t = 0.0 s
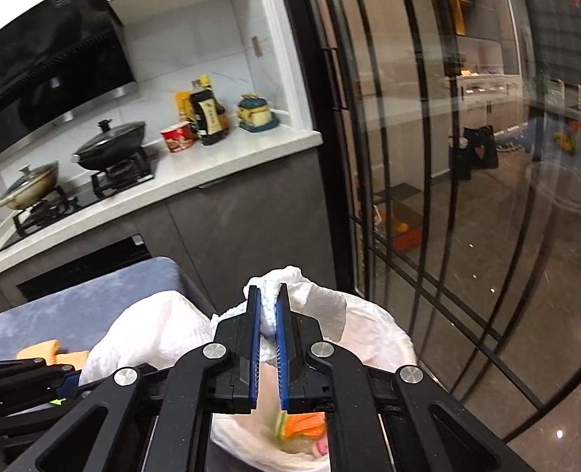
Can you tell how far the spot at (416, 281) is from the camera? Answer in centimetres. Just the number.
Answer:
75.3
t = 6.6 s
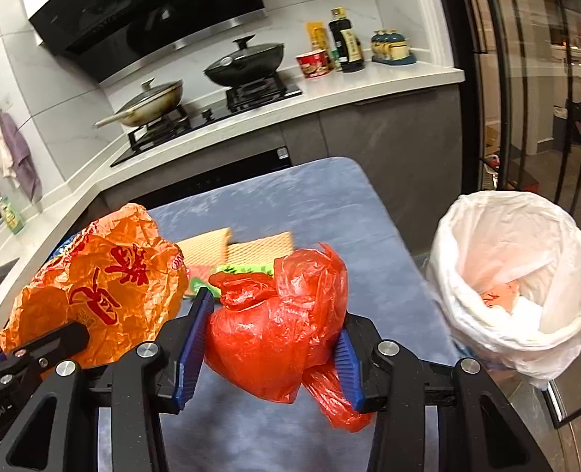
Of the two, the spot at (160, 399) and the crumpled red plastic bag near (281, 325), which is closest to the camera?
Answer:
spot at (160, 399)
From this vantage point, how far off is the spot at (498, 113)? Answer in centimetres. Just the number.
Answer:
72.3
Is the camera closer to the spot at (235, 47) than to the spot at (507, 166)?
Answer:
No
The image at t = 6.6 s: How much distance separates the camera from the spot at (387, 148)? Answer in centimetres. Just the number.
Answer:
86.6
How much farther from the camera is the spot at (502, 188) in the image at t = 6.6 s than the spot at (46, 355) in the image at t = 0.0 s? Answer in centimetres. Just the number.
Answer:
45.2
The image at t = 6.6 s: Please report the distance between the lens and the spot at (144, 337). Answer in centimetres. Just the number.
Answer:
15.9
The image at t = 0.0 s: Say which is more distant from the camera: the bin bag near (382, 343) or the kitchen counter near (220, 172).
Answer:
kitchen counter
